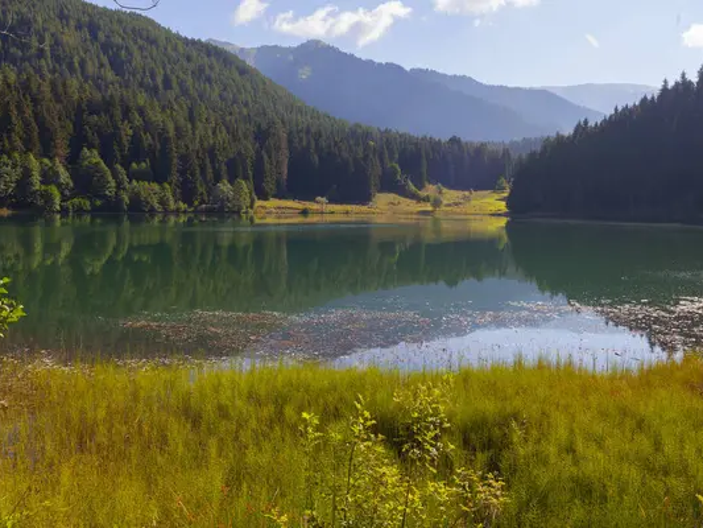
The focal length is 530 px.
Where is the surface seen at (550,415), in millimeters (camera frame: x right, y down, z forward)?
(3660, 2776, 9761)

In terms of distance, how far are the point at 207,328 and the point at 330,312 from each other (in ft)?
22.9

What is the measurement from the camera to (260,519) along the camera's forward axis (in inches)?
239

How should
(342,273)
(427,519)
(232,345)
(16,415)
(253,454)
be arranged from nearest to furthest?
(427,519), (253,454), (16,415), (232,345), (342,273)

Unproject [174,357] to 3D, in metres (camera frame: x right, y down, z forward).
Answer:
(-6.18, 3.26, 18.85)

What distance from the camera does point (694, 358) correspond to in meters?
16.1

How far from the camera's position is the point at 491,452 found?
8654 millimetres

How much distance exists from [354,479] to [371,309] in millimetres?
24475

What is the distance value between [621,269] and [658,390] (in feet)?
124

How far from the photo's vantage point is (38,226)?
79.6 meters

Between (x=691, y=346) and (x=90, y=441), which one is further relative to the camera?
(x=691, y=346)

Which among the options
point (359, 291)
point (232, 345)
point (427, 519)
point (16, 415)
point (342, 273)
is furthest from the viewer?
point (342, 273)

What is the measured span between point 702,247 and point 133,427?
2783 inches

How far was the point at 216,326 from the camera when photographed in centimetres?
2496

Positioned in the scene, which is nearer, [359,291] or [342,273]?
[359,291]

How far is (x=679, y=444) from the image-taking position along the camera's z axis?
8.22 metres

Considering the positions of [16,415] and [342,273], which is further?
[342,273]

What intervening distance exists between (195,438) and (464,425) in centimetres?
475

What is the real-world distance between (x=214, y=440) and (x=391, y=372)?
562 cm

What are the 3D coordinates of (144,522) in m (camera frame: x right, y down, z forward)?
(-2.47, 3.08, 6.43)

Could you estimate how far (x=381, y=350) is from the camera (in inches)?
831

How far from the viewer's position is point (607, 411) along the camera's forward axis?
10.00 m

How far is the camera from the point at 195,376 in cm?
1394
